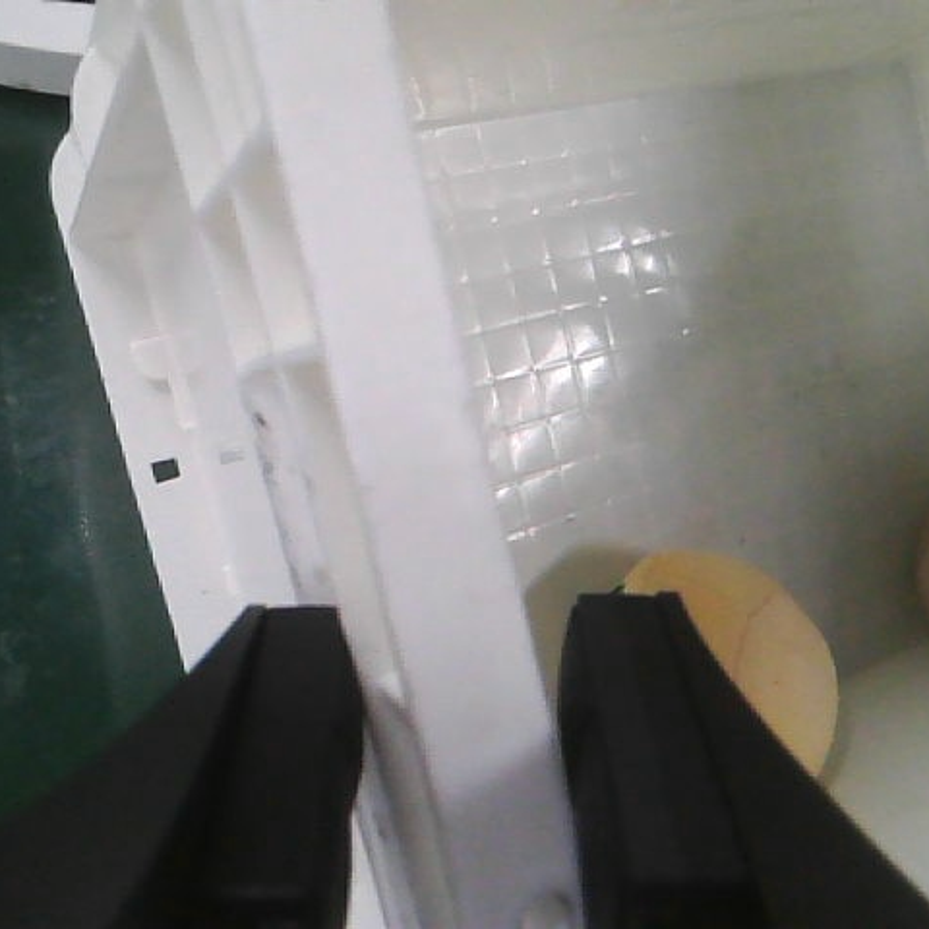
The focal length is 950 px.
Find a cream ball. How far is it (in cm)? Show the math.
Position in the image: (765, 649)
Edges: (665, 551), (838, 720)
Size in pixels = √((838 - 665)² + (720 - 551)²) = 242 px
Physical size ≈ 8.1 cm
Distance from the camera = focal length · physical size / size in pixels = 950 · 8.1 / 242 = 31.8 cm
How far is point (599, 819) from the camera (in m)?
0.080
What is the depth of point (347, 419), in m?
0.091
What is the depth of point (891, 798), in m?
0.310
